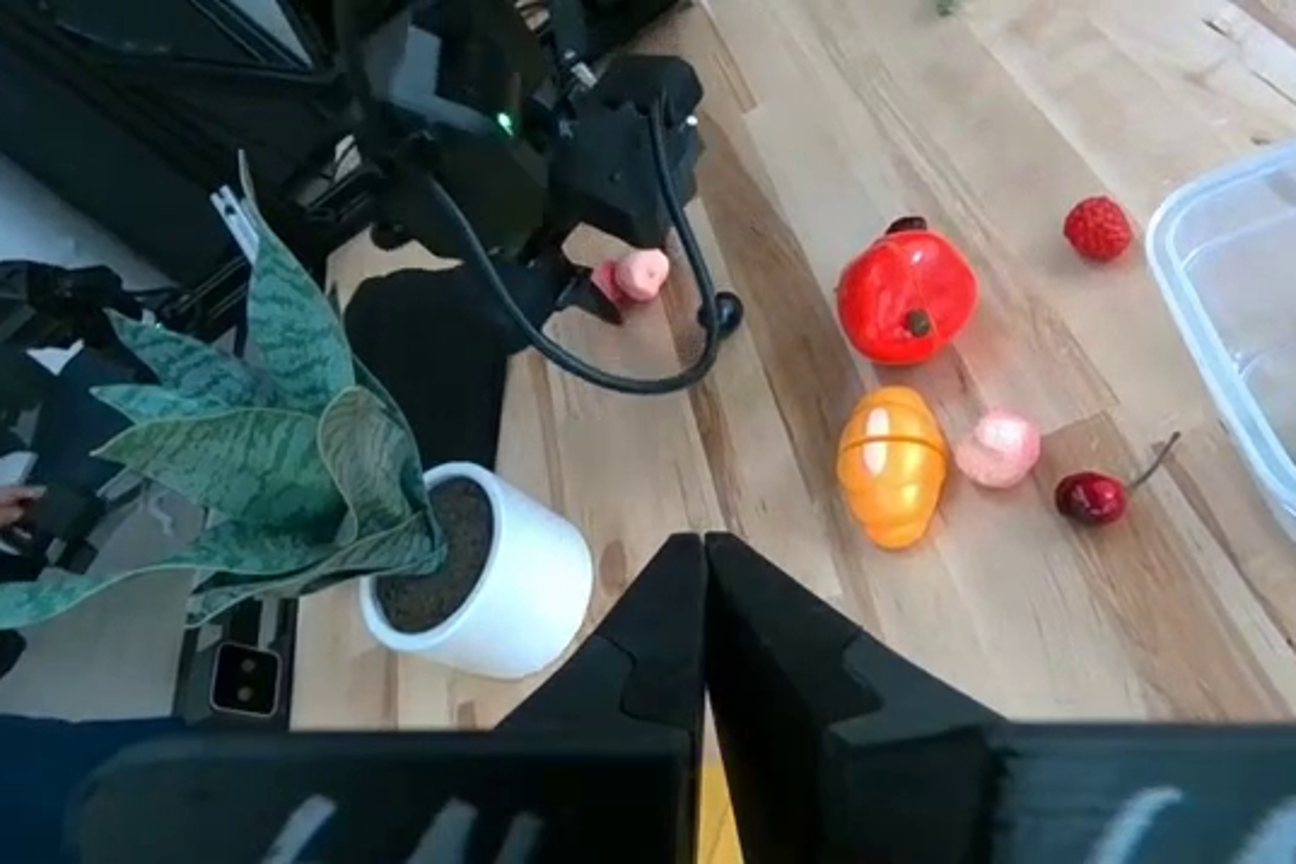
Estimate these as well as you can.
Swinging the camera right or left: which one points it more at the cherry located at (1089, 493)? Right
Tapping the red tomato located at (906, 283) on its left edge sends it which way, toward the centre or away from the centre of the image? Away from the centre
